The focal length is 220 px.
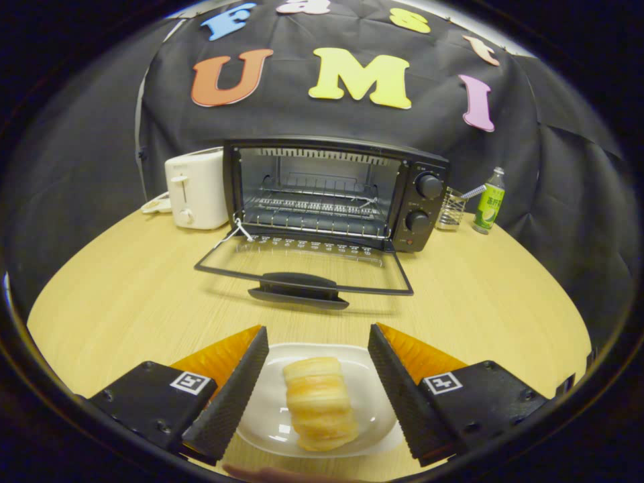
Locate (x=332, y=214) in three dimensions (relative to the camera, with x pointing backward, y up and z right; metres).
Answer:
(-0.365, 0.052, 0.017)

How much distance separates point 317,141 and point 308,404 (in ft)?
1.020

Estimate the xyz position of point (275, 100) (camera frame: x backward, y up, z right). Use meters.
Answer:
(-0.555, 0.524, -0.148)

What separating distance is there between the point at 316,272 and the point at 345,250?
7.6 cm

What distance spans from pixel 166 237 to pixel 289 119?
0.530 meters

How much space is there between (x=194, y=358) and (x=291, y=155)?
278 millimetres

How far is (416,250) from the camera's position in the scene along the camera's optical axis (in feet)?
1.093

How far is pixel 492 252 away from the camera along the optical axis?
0.377m

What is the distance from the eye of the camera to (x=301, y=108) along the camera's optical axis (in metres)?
0.571

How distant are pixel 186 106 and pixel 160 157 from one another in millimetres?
249

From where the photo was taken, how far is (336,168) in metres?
0.461

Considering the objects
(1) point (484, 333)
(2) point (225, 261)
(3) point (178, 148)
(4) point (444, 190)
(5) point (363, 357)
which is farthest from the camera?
(3) point (178, 148)

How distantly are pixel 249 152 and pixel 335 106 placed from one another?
1.554ft

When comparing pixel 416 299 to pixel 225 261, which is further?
pixel 225 261

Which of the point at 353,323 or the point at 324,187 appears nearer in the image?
the point at 353,323

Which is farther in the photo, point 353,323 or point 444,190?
point 444,190

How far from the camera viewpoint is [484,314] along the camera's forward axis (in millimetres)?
224

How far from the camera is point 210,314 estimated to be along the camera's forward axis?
210mm

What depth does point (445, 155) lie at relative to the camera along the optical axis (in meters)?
0.620

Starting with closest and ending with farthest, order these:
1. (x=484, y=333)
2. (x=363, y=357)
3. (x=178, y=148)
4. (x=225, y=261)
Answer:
(x=363, y=357) → (x=484, y=333) → (x=225, y=261) → (x=178, y=148)

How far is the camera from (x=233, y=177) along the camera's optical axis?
293mm

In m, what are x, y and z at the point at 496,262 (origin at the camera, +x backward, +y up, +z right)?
(-0.342, -0.045, 0.357)

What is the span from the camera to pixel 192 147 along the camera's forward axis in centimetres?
60.8
